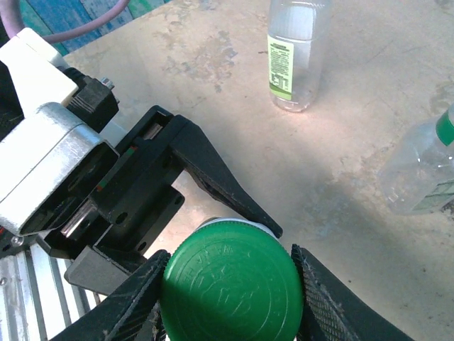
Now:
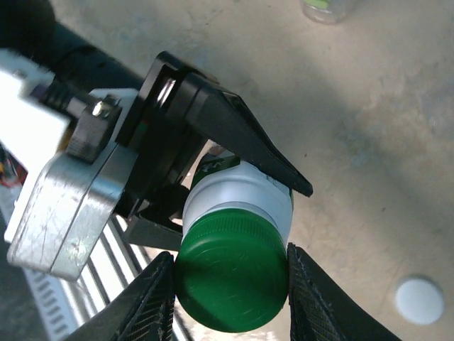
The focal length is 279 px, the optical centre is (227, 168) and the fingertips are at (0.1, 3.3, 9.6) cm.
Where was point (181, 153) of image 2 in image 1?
[151, 209]
